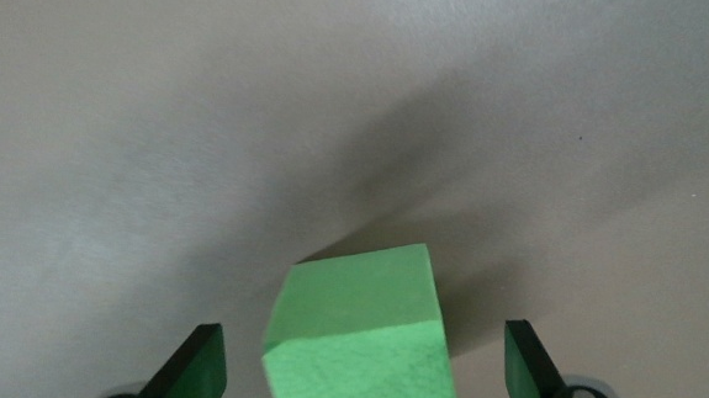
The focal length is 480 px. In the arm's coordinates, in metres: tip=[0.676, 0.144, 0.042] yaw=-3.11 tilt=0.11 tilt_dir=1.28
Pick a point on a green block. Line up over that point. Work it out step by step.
Green block: pixel (354, 350)
Where the gripper would land: (366, 328)
Gap right in the picture ≈ -0.001 m
Gap up in the picture ≈ 0.005 m (measured parallel to the ground, though from here the point appears below the landing spot)
Picture right, in the arm's axes = (cos(yaw), sin(yaw)) = (cos(-3.11), sin(-3.11)) = (-1.000, -0.032)
Picture up, in the arm's axes = (-sin(yaw), cos(yaw)) = (0.032, -1.000)
Move = gap right × picture right + gap up × picture up = -0.001 × (-1.000, -0.032) + 0.005 × (0.032, -1.000) = (0.001, -0.005) m
New position = tip + move = (0.676, 0.144) + (0.001, -0.005) = (0.677, 0.139) m
Distance to move = √(0.001² + (-0.005)²) = 0.005 m
Already lined up (within 0.02 m)? 0.005 < 0.02, so yes
